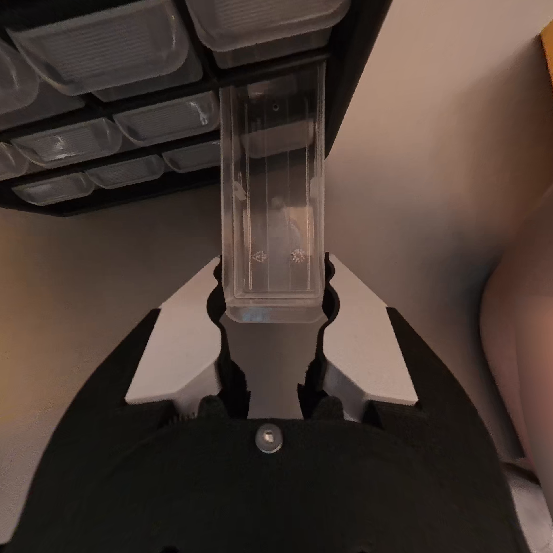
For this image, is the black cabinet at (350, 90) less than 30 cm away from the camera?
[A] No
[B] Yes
[B]
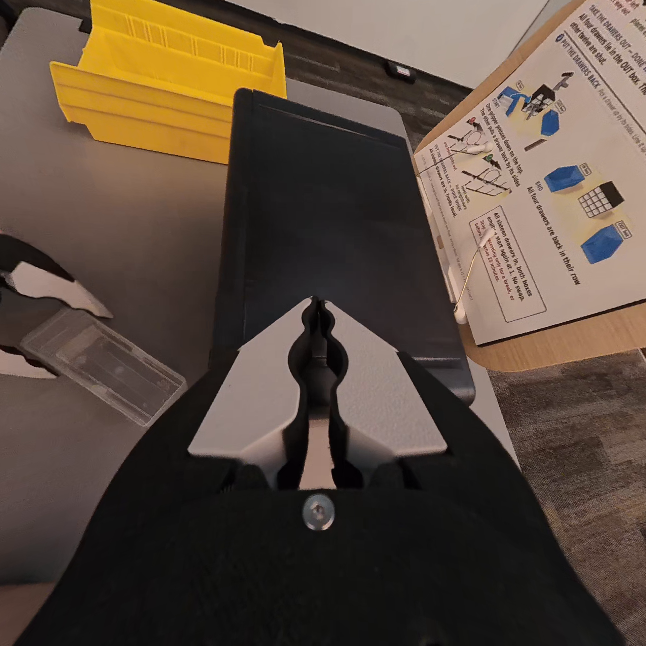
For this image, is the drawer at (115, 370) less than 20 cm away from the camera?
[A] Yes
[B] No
[B]
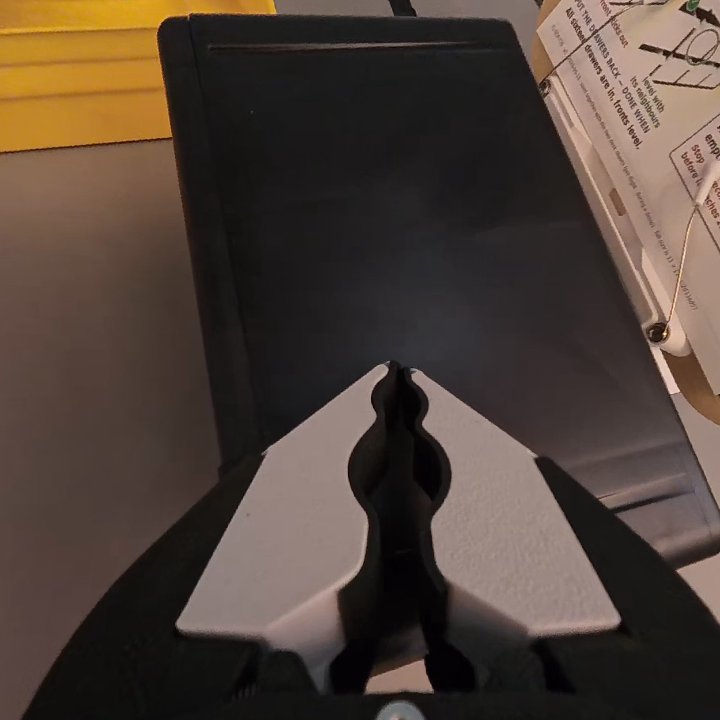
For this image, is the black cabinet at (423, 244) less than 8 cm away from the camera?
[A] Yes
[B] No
[B]
